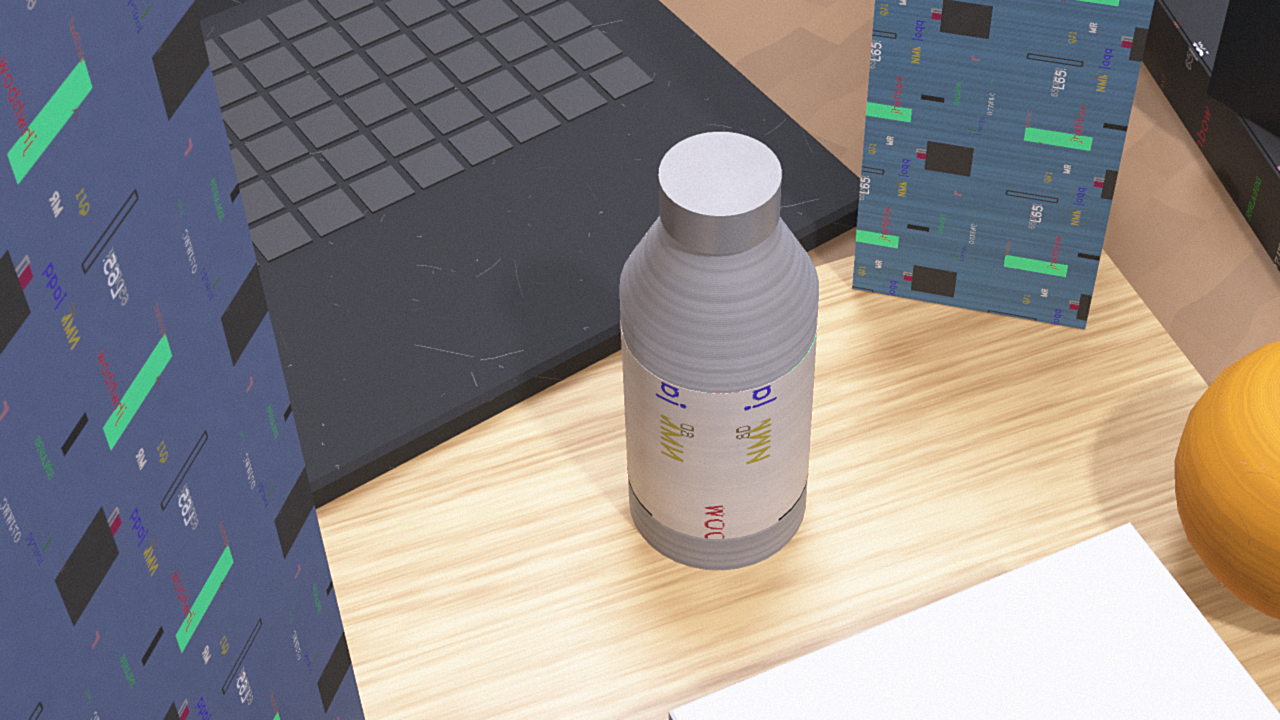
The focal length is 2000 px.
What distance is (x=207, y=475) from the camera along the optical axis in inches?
14.83

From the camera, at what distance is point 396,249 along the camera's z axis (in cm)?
64.0

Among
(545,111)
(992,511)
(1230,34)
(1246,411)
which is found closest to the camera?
(1246,411)

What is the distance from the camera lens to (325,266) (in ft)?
2.09

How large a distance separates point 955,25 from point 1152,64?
0.585 feet

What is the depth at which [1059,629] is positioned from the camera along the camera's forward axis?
477mm

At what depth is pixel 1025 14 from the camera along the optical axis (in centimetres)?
54.3

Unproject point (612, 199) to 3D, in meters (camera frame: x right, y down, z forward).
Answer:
(-0.009, -0.052, 0.653)

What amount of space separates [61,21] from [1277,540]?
0.34 m

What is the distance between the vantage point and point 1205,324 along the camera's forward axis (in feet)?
2.06

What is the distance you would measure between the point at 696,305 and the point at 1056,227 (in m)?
0.15

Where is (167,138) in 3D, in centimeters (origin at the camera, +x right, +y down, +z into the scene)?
(-7.8, -3.7, 33.2)

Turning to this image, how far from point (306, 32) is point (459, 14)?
5.5 centimetres

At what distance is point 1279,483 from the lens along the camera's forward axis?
50.6cm

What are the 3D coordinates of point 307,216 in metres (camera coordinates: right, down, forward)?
(-0.108, -0.047, 0.650)

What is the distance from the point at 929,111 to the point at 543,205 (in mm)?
139

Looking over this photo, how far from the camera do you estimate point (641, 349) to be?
512 mm

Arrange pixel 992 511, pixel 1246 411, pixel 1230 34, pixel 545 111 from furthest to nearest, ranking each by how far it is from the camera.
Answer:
pixel 545 111, pixel 1230 34, pixel 992 511, pixel 1246 411

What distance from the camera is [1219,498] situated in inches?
20.41

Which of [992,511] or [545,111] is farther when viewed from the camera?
[545,111]

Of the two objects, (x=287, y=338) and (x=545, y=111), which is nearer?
(x=287, y=338)

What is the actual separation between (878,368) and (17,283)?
1.181 feet
